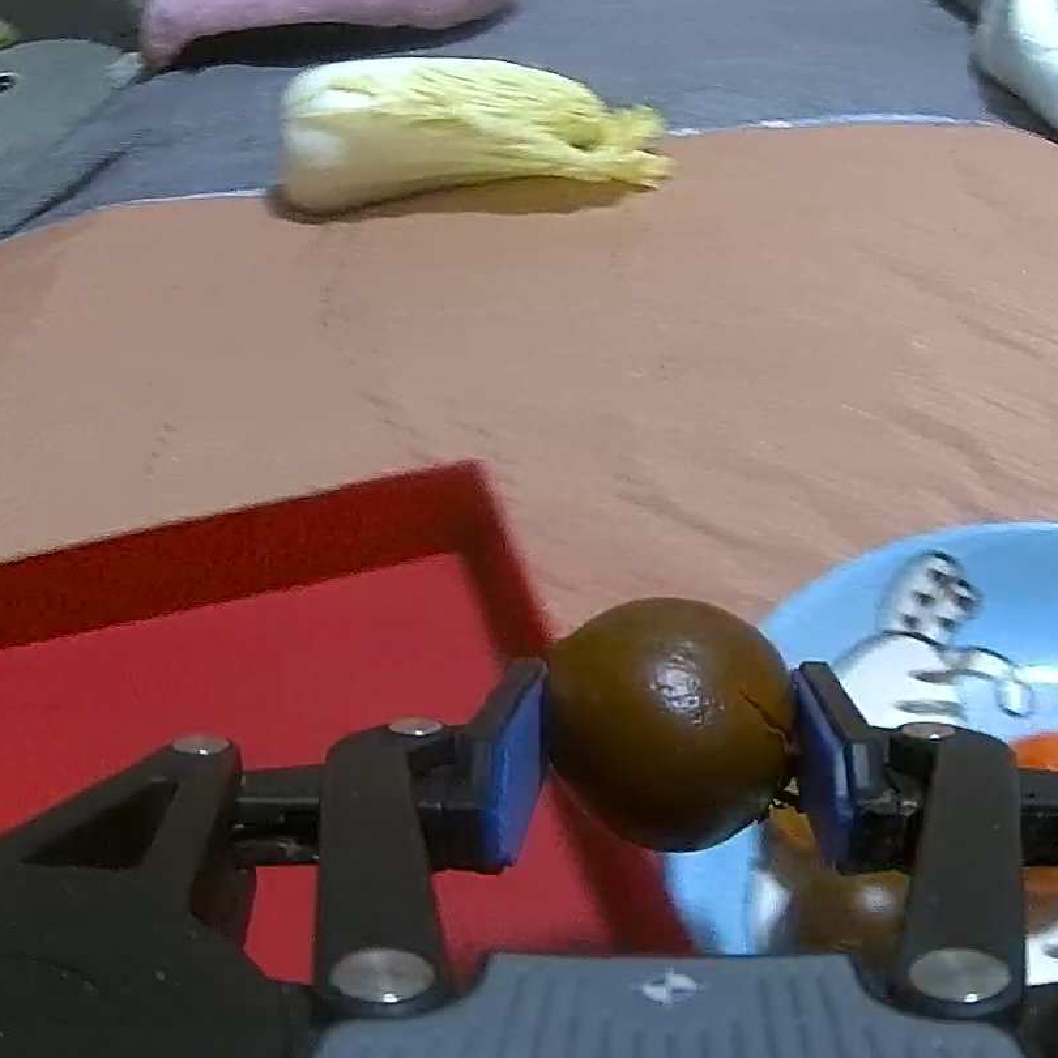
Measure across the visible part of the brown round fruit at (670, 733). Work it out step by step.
True size ≈ 3.8 cm
Edges: (670, 598), (670, 850)
Size in pixels = 850 - 598 = 252 px
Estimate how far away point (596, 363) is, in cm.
38.5
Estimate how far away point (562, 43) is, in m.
0.77
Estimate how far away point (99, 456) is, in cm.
33.8
